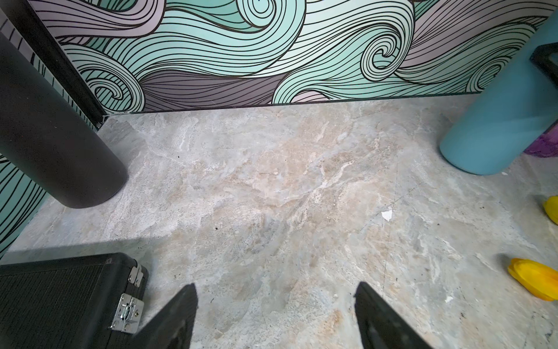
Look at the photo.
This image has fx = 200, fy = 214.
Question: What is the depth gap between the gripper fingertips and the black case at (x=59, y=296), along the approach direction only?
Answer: 5.3 cm.

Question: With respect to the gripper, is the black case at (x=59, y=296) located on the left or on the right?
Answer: Left.

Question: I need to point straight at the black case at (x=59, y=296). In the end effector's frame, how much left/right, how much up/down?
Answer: Left by 20.1 cm, down by 8.5 cm.

